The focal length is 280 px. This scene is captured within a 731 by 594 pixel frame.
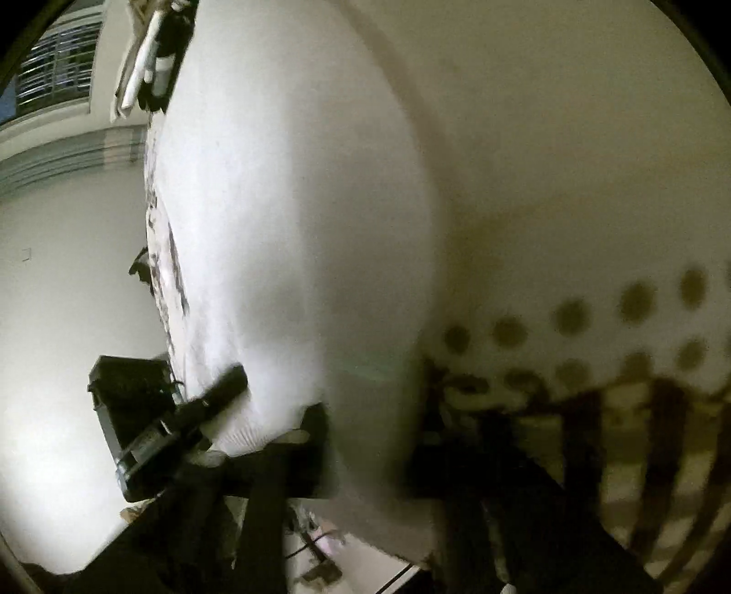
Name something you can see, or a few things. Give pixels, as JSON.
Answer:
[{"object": "window", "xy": [55, 63]}, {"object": "white garment", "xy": [292, 228]}]

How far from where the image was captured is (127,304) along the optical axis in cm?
151.6

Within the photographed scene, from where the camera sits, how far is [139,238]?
1634 mm
